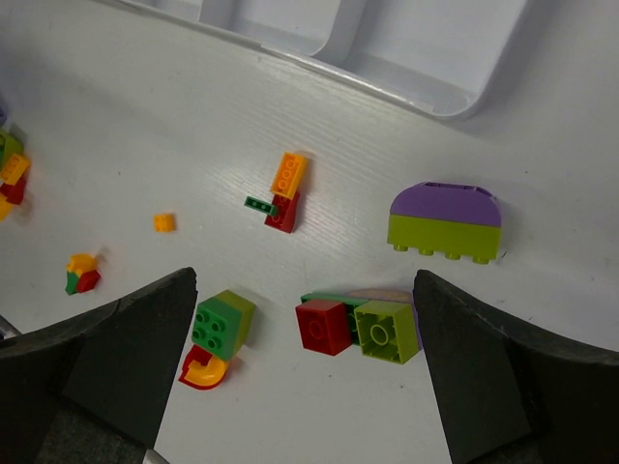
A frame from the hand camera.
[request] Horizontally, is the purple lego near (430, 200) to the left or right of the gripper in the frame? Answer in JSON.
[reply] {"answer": "right"}
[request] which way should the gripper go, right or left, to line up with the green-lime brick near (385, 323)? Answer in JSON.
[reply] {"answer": "right"}
